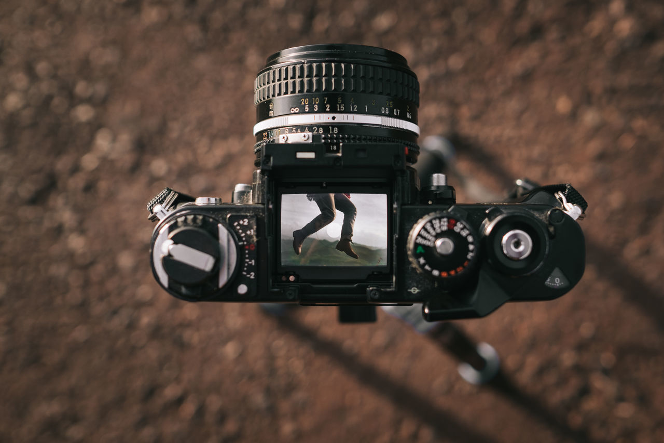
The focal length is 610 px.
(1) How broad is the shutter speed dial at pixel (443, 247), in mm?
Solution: 25 millimetres
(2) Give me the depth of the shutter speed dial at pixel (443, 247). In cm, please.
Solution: 20.9 centimetres
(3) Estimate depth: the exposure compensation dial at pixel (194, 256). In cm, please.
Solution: 20.9 centimetres
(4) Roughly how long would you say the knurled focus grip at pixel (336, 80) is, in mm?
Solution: 58 millimetres
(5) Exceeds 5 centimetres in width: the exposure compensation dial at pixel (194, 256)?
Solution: no
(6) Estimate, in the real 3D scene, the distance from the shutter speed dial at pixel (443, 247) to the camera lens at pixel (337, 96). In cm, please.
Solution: 6.5 centimetres
